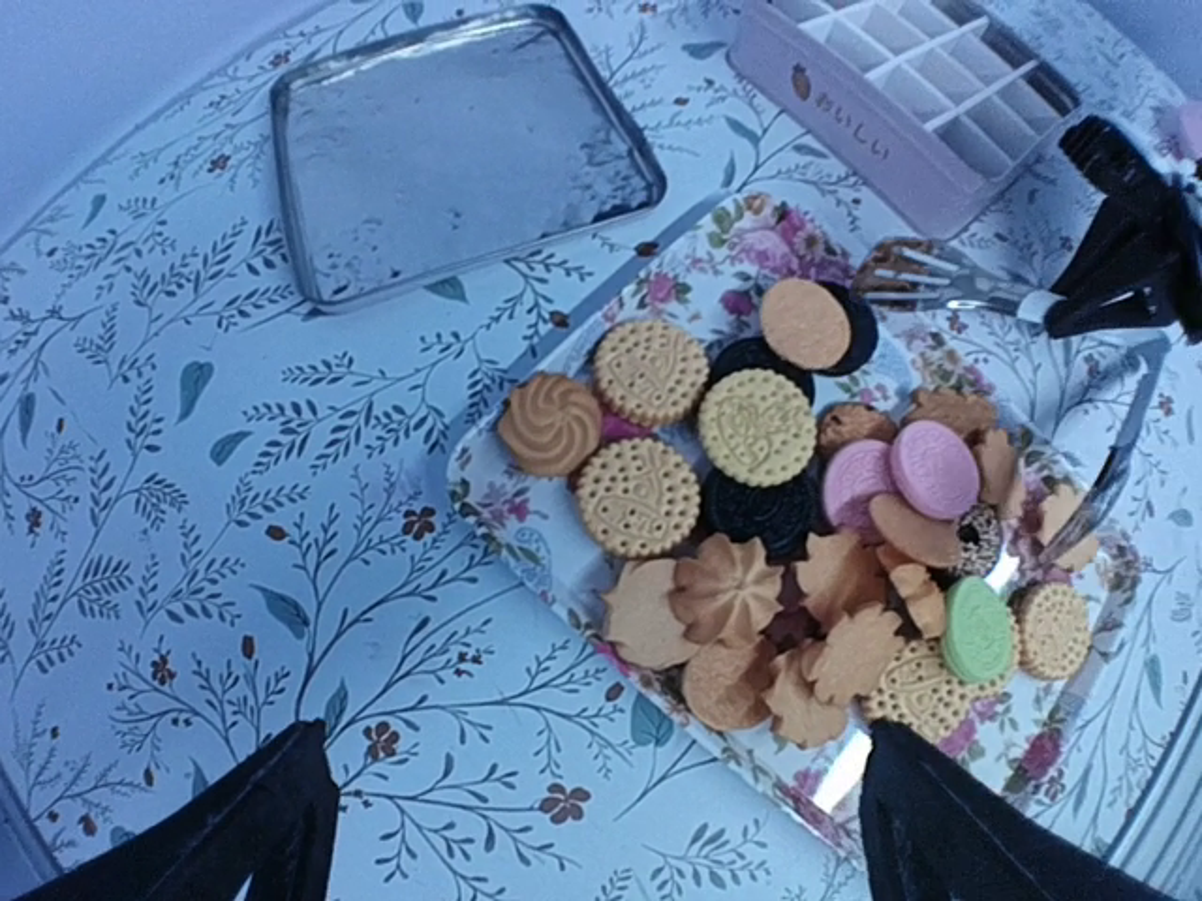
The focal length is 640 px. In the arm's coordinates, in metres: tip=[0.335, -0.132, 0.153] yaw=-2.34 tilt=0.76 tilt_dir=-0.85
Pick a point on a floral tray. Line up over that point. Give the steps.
Floral tray: pixel (703, 282)
Going straight down, the gripper lands at: (571, 694)
Error right in the image ≈ 0.059 m
Error up in the image ≈ 0.179 m
Image right, in the arm's axes = (cos(yaw), sin(yaw)) = (cos(-2.34), sin(-2.34)) = (-0.696, -0.718)
Image up, in the arm's axes = (-sin(yaw), cos(yaw)) = (0.718, -0.696)
Move = error right * image right + error up * image up = 0.059 * (-0.696, -0.718) + 0.179 * (0.718, -0.696) = (0.087, -0.167) m
Target = tip + move = (0.335, -0.132) + (0.087, -0.167) = (0.422, -0.299) m
Length of the move = sqrt(0.087^2 + (-0.167)^2) = 0.188 m
Already lined up (within 0.02 m)? 0.188 >= 0.02, so no
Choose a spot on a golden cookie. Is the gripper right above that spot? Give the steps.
Golden cookie: pixel (757, 427)
Going straight down, the gripper lands at: (571, 694)
Error right in the image ≈ 0.070 m
Error up in the image ≈ 0.101 m
Image right, in the arm's axes = (cos(yaw), sin(yaw)) = (cos(-2.34), sin(-2.34)) = (-0.696, -0.718)
Image up, in the arm's axes = (-sin(yaw), cos(yaw)) = (0.718, -0.696)
Move = error right * image right + error up * image up = 0.070 * (-0.696, -0.718) + 0.101 * (0.718, -0.696) = (0.024, -0.121) m
Target = tip + move = (0.335, -0.132) + (0.024, -0.121) = (0.359, -0.253) m
Length of the move = sqrt(0.024^2 + (-0.121)^2) = 0.123 m
Lined up (within 0.02 m)? 0.123 >= 0.02, so no
